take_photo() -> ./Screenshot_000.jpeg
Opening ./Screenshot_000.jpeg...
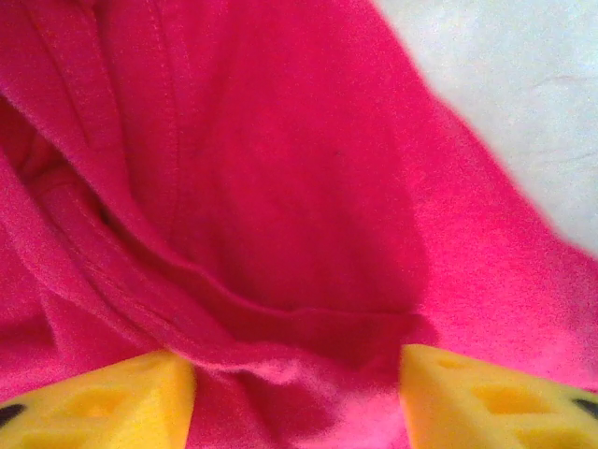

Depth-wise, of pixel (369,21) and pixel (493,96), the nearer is pixel (369,21).
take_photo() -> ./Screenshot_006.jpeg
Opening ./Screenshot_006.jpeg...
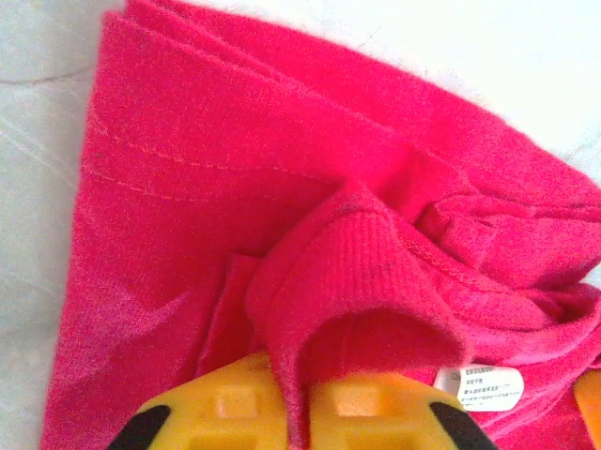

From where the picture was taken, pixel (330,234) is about 7.4 centimetres away.
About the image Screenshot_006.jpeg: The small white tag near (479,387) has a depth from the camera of 10.3 centimetres.
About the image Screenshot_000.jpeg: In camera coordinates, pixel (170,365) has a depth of 7.9 centimetres.
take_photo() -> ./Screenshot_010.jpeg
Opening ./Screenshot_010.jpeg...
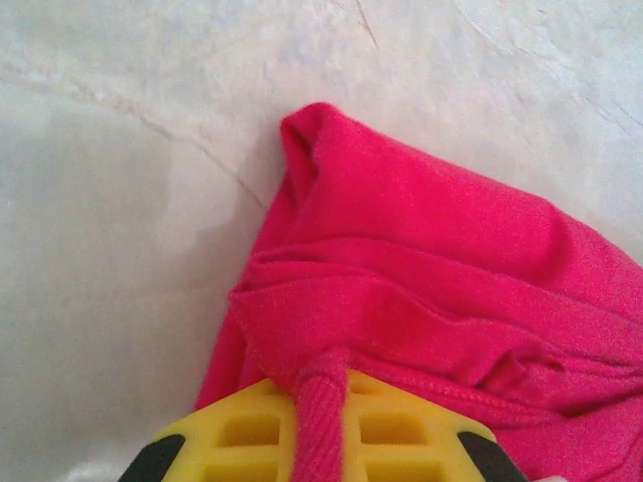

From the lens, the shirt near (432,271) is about 10.2 centimetres away.
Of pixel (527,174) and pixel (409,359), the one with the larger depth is pixel (527,174).
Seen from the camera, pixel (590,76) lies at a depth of 14.9 centimetres.
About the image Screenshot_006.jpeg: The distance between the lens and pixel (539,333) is 11.2 centimetres.
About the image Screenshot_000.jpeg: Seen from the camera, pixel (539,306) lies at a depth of 14.7 centimetres.
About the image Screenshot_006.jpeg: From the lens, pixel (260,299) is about 7.7 centimetres away.
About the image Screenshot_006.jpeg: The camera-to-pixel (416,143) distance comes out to 9.3 centimetres.
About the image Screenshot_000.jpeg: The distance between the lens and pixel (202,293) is 11.3 centimetres.
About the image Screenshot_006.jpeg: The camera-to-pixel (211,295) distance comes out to 8.3 centimetres.
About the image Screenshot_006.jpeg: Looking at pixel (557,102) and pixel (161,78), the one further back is pixel (557,102).
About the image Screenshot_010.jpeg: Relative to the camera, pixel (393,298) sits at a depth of 9.3 centimetres.
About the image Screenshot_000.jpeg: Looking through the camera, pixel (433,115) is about 12.6 centimetres away.
